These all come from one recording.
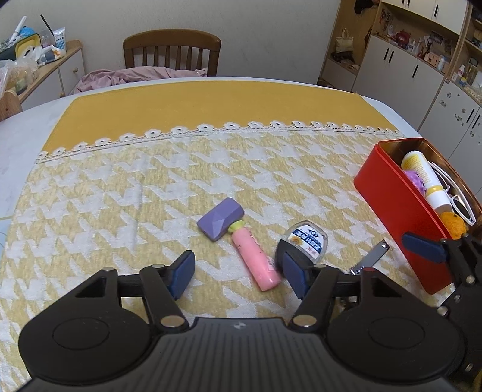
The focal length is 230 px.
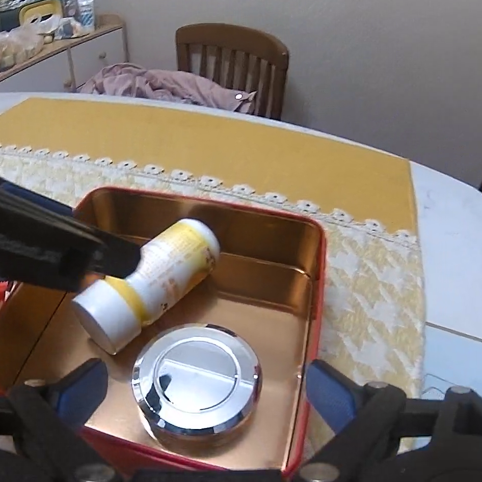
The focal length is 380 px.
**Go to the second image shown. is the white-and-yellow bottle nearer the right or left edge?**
left

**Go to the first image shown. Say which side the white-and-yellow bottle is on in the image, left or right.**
right

